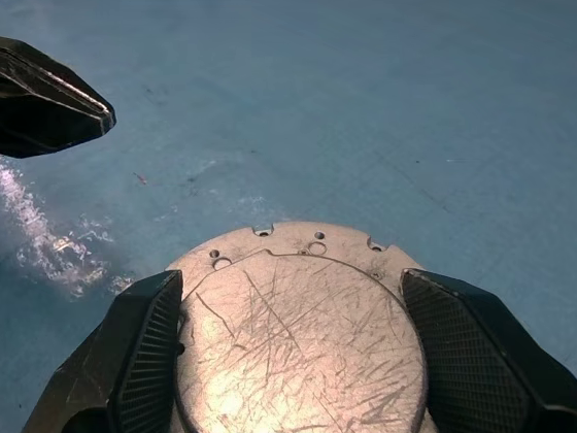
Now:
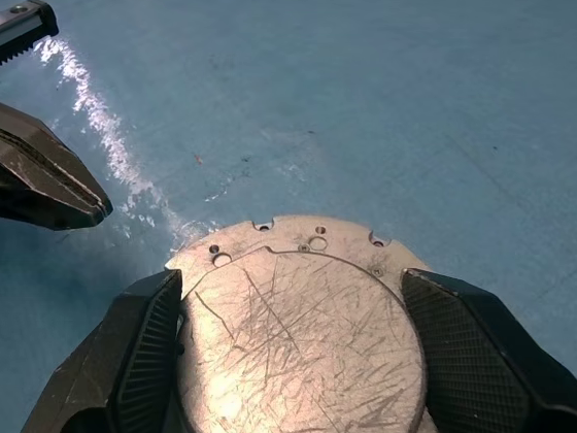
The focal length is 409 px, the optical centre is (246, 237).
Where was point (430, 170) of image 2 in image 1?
[366, 182]
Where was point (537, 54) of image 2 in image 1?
[435, 85]
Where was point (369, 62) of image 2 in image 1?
[297, 89]
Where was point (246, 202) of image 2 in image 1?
[198, 219]
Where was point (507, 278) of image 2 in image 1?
[447, 272]
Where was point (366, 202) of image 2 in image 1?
[315, 213]
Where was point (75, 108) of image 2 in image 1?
hidden
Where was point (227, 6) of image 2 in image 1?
[152, 36]
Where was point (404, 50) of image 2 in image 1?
[326, 79]
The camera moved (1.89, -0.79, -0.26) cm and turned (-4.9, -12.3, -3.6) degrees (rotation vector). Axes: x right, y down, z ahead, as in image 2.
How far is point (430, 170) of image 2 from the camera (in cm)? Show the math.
In image 1: (366, 182)
Lens distortion: small
With the camera's turn undone = (366, 182) rotated by (4.9, 12.3, 3.6) degrees = (477, 150)
Parallax in x = 477 − 430 = 47 px
Pixels from centre = 477 − 246 = 231 px
Depth = (focal length × move right − pixels from centre × move ahead) ÷ parallax = (409 × 1.89 − 231 × (-0.26)) ÷ 47 = (773.01 − (-60.06)) ÷ 47 = 833.07 ÷ 47 = 17.7 cm
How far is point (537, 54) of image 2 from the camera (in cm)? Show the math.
In image 1: (435, 85)
Lens distortion: small
With the camera's turn undone = (435, 85) rotated by (4.9, 12.3, 3.6) degrees = (579, 36)
Parallax in x = 579 − 537 = 42 px
Pixels from centre = 579 − 246 = 333 px
Depth = (focal length × move right − pixels from centre × move ahead) ÷ parallax = (409 × 1.89 − 333 × (-0.26)) ÷ 42 = (773.01 − (-86.58)) ÷ 42 = 859.59 ÷ 42 = 20.5 cm
